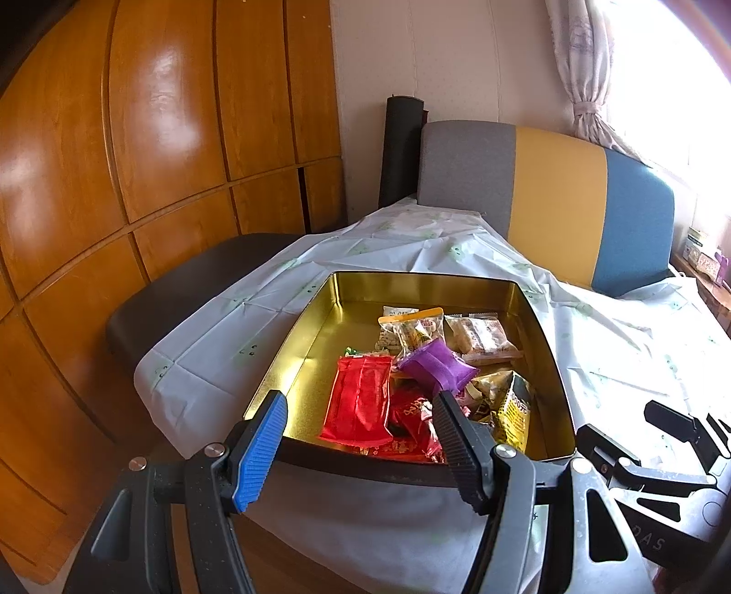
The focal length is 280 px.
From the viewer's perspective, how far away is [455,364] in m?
0.244

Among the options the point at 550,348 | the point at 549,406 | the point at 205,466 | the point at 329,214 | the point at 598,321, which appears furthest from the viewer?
the point at 329,214

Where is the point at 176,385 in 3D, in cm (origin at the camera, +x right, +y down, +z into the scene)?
(-24.5, 8.8, 31.1)

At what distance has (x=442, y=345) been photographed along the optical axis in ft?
0.868

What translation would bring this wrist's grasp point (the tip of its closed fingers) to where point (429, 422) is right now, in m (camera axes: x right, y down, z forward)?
(0.057, 0.048, 0.078)

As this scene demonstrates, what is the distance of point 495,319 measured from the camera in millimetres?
326

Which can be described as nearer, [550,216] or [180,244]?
[180,244]

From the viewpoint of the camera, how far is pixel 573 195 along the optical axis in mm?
714

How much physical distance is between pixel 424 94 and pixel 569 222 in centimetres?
86.7

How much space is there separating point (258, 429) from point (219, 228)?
0.931 meters

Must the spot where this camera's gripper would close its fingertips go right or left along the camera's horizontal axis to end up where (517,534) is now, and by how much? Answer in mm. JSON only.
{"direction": "right", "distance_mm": 35}

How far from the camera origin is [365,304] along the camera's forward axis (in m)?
0.428

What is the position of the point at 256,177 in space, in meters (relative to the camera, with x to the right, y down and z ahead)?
(-0.383, -0.530, 0.903)

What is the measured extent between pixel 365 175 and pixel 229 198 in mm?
813

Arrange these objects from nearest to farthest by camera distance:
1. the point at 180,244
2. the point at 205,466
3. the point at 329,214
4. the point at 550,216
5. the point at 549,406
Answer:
the point at 205,466, the point at 549,406, the point at 180,244, the point at 550,216, the point at 329,214

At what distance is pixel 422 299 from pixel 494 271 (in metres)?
0.184

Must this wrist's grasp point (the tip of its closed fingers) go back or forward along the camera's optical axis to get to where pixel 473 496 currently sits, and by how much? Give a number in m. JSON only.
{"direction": "back", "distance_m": 0.068}

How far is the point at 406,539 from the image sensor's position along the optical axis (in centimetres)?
16.4

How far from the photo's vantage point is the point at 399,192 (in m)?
1.120

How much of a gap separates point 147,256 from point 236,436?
79.6 cm

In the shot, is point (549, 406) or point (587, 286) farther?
point (587, 286)

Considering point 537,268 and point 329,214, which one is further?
point 329,214

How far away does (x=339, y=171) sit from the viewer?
1356mm

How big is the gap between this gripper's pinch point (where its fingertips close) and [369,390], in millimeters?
120

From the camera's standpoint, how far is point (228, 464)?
0.069 metres

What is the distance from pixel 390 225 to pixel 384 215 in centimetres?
11.6

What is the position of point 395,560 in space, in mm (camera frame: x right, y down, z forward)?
(27, 180, 151)
